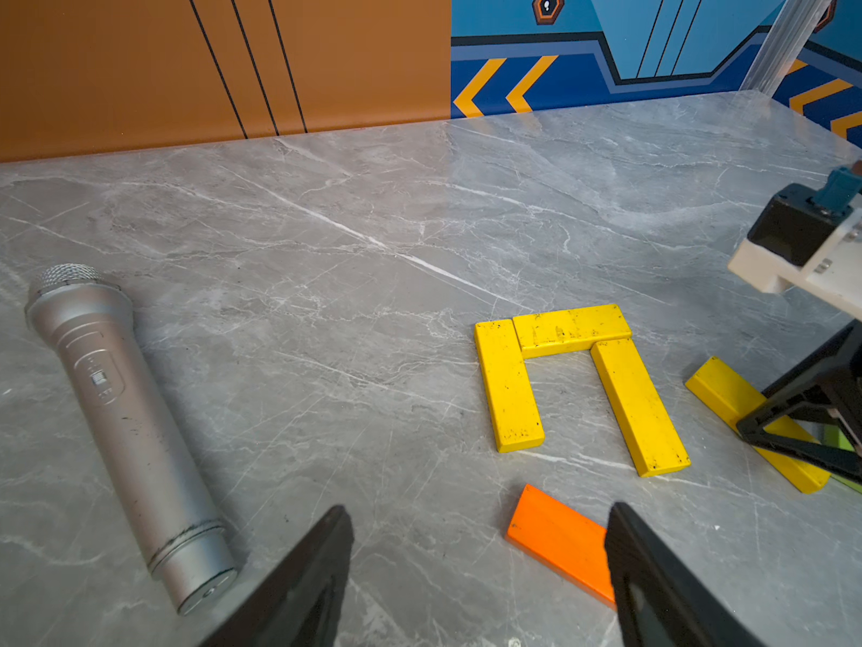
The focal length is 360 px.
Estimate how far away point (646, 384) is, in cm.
25.8
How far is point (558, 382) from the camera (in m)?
0.269
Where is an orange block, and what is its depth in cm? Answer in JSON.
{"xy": [560, 541], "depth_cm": 19.6}
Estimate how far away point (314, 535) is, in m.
0.080
